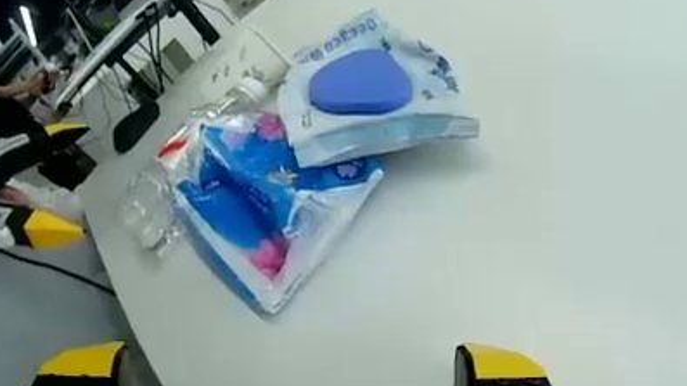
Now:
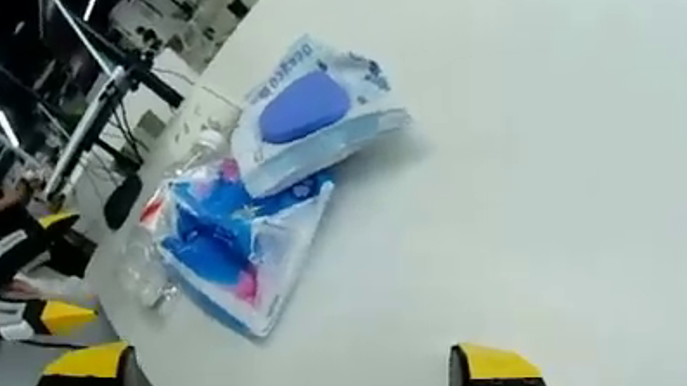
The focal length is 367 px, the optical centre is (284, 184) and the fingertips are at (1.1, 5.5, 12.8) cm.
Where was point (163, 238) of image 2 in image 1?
[181, 180]
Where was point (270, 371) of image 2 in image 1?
[276, 350]
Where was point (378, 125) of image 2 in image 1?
[447, 128]
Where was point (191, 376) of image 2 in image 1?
[181, 333]
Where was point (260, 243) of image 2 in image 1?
[299, 217]
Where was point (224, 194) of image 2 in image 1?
[258, 151]
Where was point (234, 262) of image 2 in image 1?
[262, 229]
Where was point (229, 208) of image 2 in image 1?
[264, 168]
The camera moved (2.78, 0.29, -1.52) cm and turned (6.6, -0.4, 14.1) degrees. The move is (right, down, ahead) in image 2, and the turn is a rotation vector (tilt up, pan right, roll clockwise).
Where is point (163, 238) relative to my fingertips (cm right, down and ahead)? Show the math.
In image 1: (181, 180)
Lens distortion: too large to triangulate
Depth ≈ 28.8 cm
Right of the camera ≈ -9.9 cm
Down from the camera ≈ 4.4 cm
From the fingertips = (right, down, depth) - fingertips = (-9.9, 4.4, 28.8) - (1.1, 5.5, 12.8) = (-11.0, -1.1, 16.0) cm
If I closed now, would that point be between the fingertips? no
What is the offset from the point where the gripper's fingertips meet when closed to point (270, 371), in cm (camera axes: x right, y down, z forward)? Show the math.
In image 1: (276, 350)
Lens distortion: large, but it mostly cancels out here
With the camera's turn undone = (276, 350) rotated by (-6.6, 0.4, -14.1) degrees = (327, 400)
Disparity in x = 327 - 270 = 57 px
Pixels from centre = 327 - 284 = 43 px
Depth = (focal length · move right - pixels from centre · move ahead) / disparity = (367 · 2.78 - 43 · (-1.52)) / 57 = (1020.26 - (-65.36)) / 57 = 1085.62 / 57 = 19.0 cm
Right of the camera ≈ -0.8 cm
Down from the camera ≈ 10.6 cm
From the fingertips = (right, down, depth) - fingertips = (-0.8, 10.6, 19.0) - (1.1, 5.5, 12.8) = (-1.9, 5.1, 6.2) cm
If I closed now, would that point be between the fingertips? no
